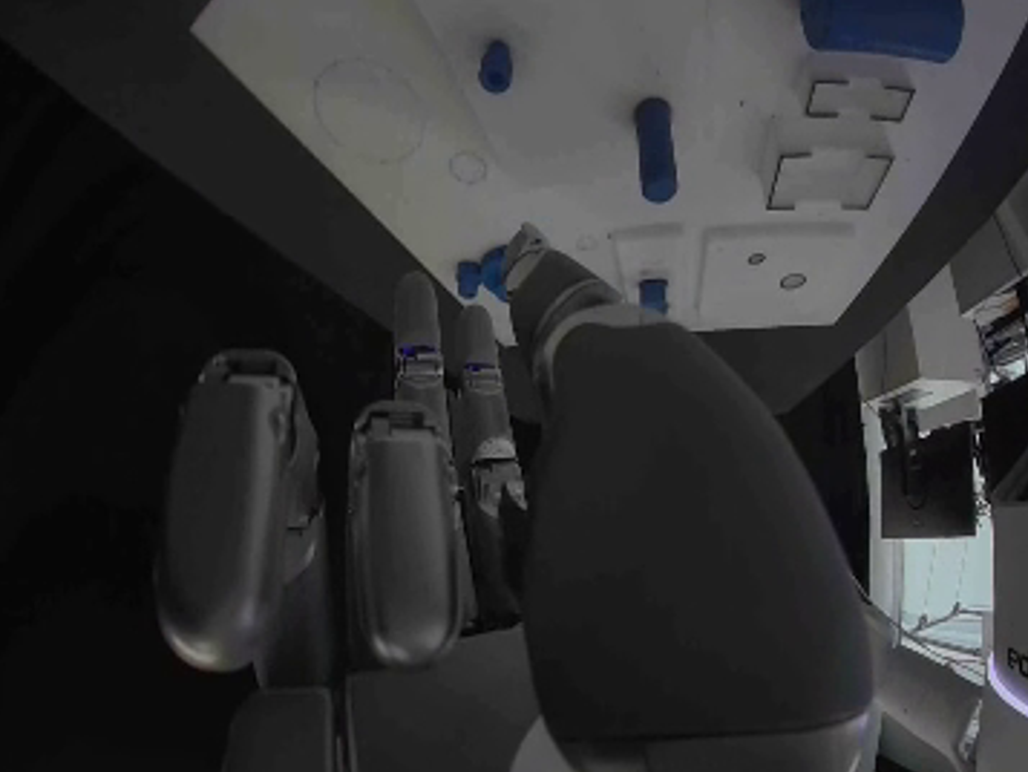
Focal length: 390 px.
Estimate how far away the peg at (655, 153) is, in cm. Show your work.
Real size ~ 4.2 cm
Edge pixels: (650, 98), (660, 201)
Size in pixels = sqrt((660 - 650)**2 + (201 - 98)**2) = 103 px
Depth = focal length * real size / size in pixels = 390 * 4.2 / 103 = 15.9 cm
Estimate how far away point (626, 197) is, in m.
0.225
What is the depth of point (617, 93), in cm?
15.0
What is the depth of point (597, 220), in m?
0.248
